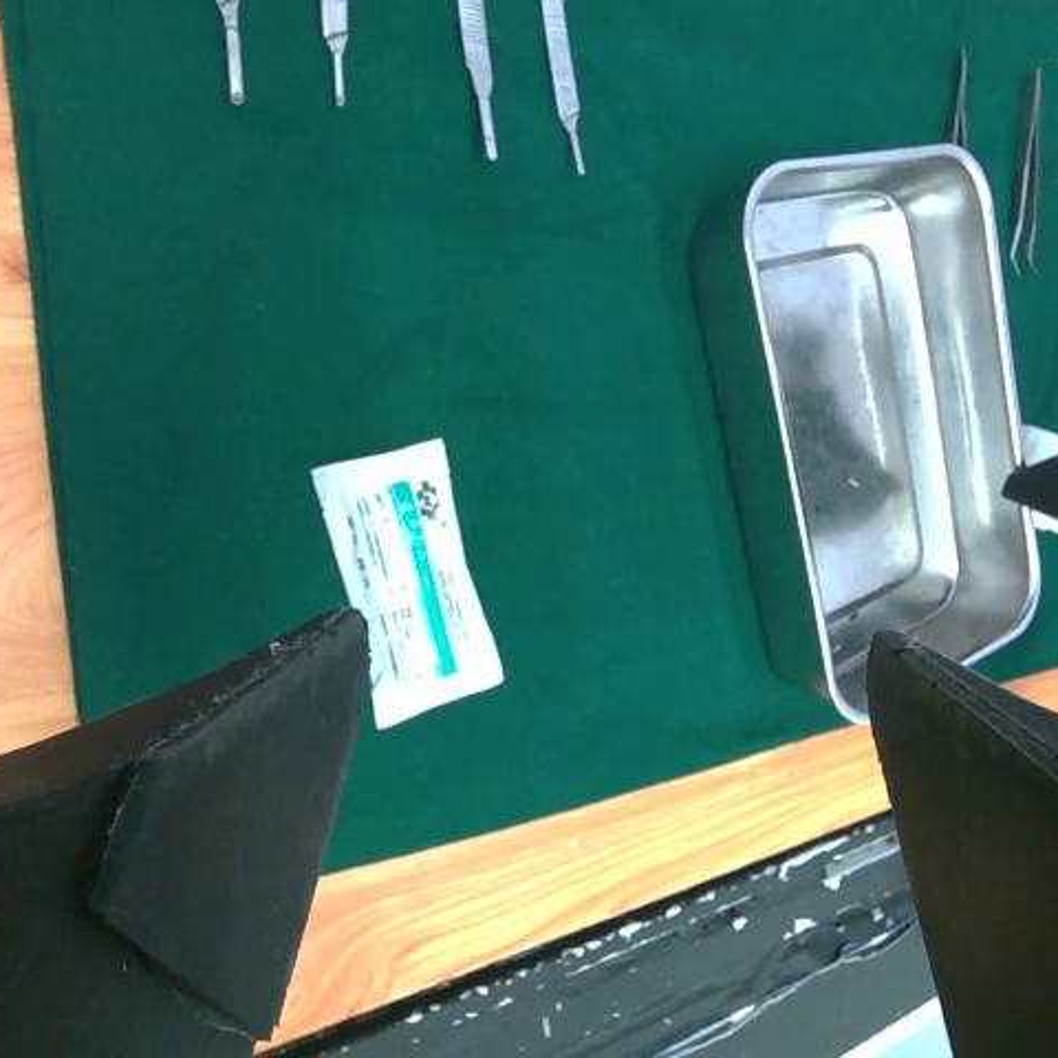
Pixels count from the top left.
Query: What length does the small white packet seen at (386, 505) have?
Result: 9.2 cm
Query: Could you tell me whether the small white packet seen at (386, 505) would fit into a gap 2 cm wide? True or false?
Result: False
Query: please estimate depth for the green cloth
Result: 27.7 cm
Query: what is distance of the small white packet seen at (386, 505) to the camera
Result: 29.7 cm
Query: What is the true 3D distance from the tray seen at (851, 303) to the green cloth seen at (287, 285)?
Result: 26.4 cm
